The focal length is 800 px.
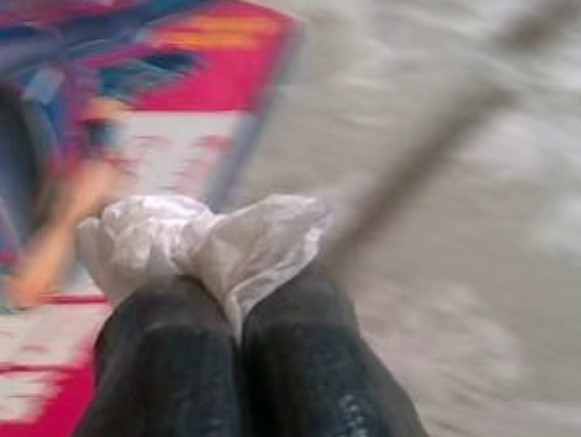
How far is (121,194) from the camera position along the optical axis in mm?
243

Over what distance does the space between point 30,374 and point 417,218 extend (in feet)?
0.436

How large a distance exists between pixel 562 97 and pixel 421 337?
0.118m

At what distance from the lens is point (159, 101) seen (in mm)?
267

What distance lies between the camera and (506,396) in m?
0.234

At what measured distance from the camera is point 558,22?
0.332m

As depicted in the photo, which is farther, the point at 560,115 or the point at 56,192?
the point at 560,115

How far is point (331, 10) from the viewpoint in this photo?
0.320m

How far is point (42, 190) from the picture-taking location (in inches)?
9.50

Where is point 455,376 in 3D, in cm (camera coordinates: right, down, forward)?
(4.7, 4.6, 23.5)

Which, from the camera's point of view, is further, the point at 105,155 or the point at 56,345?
the point at 105,155

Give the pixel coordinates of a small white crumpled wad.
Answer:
(200,240)

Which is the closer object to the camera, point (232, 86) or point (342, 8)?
point (232, 86)

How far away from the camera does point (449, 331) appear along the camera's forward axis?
0.801 feet

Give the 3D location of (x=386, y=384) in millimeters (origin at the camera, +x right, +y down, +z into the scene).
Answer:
(8, 15, 70)

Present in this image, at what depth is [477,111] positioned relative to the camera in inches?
11.71
